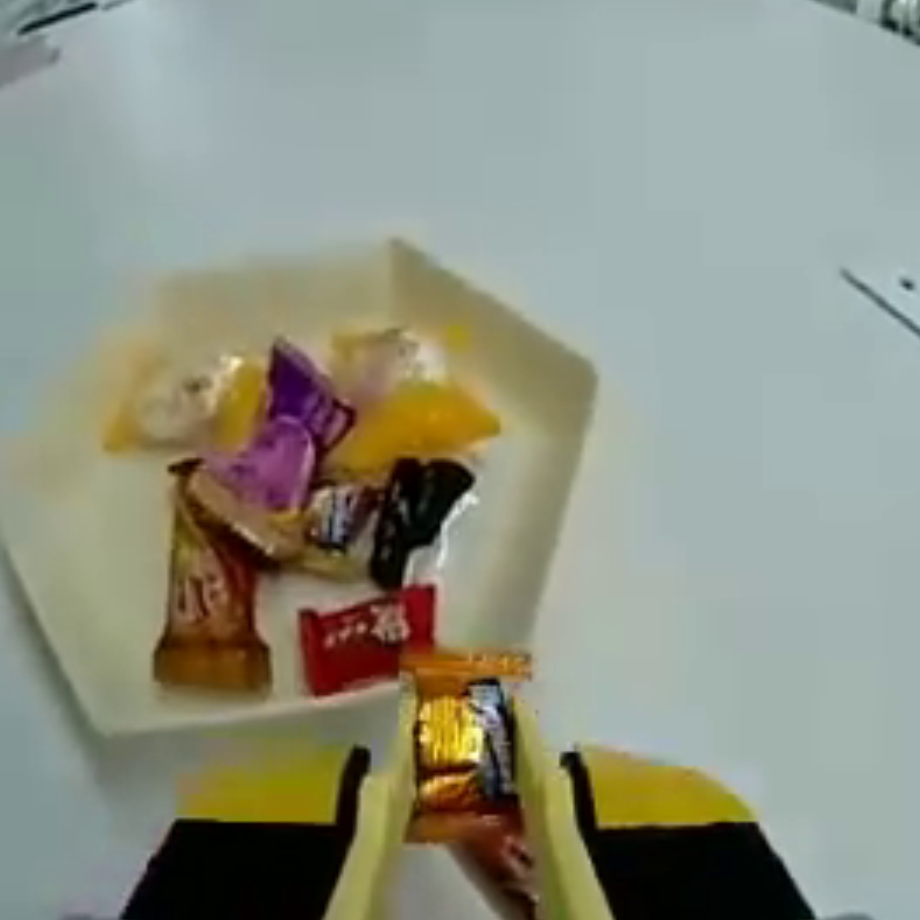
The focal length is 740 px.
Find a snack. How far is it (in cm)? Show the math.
Location: (355, 641)
Edges: (300, 655), (431, 628)
Apparent size = sqrt((431 - 300)^2 + (655 - 628)^2) = 134 px
Actual size ≈ 3.8 cm
Distance from the camera = focal length * actual size / apparent size = 740 * 3.8 / 134 = 21.0 cm
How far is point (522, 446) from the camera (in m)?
0.267
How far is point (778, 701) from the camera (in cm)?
20.6
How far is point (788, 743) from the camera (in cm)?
19.6
